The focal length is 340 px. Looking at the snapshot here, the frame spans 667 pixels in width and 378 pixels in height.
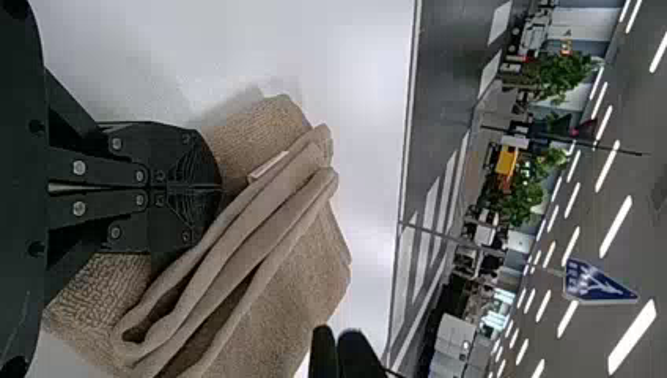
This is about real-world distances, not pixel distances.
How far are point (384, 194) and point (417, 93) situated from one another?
3.034 meters

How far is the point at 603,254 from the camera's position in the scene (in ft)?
19.595

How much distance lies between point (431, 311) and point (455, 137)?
188.03 inches

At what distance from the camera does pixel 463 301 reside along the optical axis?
8.990 metres

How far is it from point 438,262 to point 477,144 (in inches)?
102.79

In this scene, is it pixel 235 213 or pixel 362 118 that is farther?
pixel 362 118

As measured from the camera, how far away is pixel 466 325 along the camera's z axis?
317.31 inches

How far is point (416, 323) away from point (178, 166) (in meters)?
7.088

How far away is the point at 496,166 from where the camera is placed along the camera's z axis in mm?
8983

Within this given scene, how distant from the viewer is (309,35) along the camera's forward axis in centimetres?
27.8

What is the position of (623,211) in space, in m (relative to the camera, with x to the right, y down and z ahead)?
(4.773, 0.400, 5.548)

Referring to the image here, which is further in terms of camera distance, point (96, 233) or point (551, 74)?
point (551, 74)

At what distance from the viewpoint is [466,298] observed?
9116mm

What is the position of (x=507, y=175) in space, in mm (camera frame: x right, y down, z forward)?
(4895, -336, 9564)

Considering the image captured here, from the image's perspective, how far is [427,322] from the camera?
7.949 meters

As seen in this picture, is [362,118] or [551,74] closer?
[362,118]

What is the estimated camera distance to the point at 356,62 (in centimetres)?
34.0
